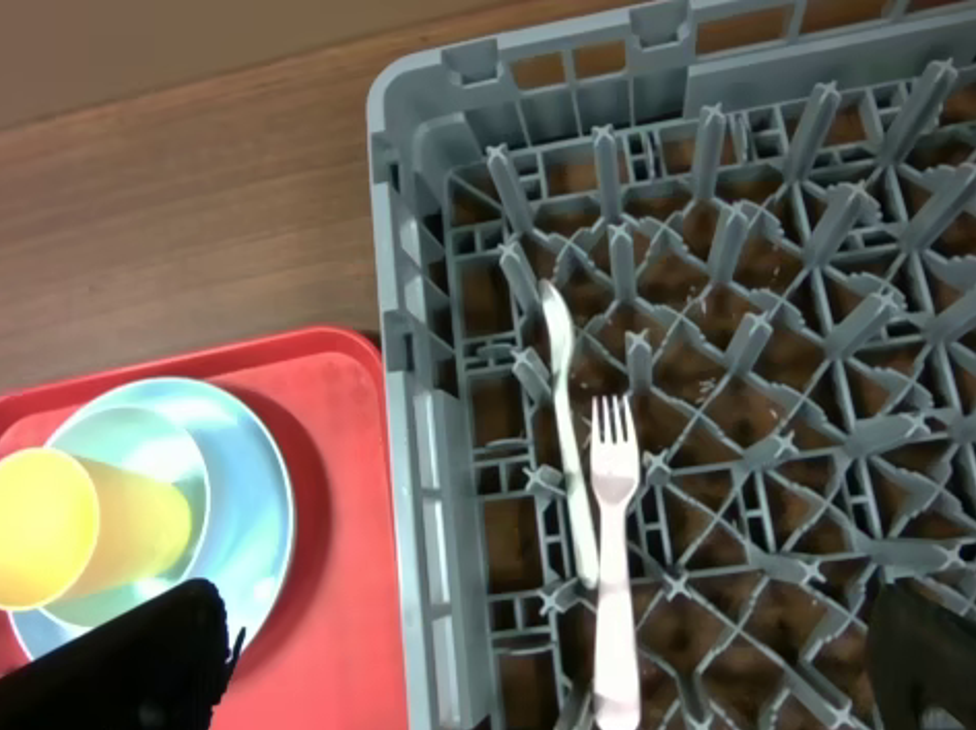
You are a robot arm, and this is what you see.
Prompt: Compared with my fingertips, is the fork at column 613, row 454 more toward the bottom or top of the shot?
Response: top

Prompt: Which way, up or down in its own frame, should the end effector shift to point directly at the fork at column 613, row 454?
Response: down

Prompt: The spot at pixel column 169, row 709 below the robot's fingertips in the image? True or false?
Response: true

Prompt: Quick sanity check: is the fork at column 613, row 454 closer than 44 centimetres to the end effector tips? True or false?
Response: true

